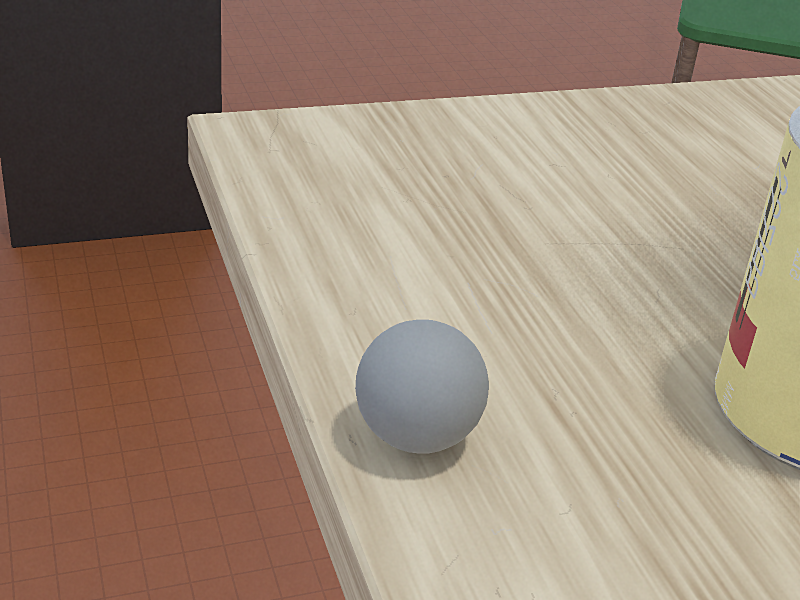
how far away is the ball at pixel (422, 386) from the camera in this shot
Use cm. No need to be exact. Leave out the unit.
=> 36
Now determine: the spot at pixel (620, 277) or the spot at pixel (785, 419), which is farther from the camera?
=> spot at pixel (620, 277)
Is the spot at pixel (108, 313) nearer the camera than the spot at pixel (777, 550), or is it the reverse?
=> spot at pixel (777, 550)
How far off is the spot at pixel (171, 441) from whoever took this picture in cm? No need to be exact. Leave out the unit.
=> 175
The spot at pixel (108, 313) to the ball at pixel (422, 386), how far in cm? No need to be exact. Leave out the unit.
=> 172
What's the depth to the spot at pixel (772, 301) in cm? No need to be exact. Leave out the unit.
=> 37
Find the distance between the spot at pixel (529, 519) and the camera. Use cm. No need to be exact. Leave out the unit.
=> 36
